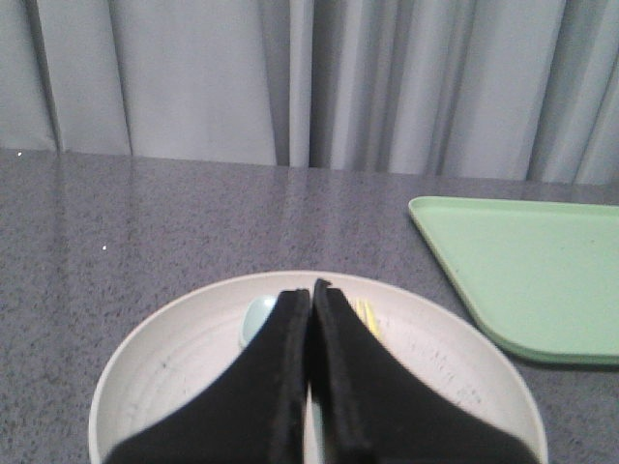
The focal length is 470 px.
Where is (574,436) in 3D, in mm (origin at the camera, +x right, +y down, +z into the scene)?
(132, 113, 238)

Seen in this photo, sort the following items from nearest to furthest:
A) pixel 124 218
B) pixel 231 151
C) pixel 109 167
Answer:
1. pixel 124 218
2. pixel 109 167
3. pixel 231 151

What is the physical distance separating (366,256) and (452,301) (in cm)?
8.4

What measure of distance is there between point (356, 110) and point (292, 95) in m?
0.089

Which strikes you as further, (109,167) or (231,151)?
(231,151)

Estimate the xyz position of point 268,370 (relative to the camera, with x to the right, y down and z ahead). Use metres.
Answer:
(-0.007, 0.027, 0.079)

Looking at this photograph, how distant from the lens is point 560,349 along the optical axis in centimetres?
28.2

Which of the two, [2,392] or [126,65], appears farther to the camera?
[126,65]

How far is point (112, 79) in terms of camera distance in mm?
605

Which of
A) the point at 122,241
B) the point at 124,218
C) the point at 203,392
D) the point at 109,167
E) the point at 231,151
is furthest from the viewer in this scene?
the point at 231,151

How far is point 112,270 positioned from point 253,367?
31.0cm

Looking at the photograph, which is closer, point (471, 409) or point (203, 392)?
point (203, 392)

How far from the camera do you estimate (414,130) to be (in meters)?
0.645

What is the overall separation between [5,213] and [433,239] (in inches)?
15.46

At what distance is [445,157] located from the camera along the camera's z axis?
2.260ft

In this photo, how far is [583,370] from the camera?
0.286 meters

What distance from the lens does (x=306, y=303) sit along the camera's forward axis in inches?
4.48

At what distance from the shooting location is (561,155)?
0.657 m

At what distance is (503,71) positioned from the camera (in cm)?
62.0

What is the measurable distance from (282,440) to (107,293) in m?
0.300

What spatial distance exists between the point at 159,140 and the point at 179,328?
1.390ft

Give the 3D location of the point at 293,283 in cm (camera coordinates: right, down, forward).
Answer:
(-1.1, 4.9, 31.4)

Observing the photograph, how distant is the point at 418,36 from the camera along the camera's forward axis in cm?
60.6
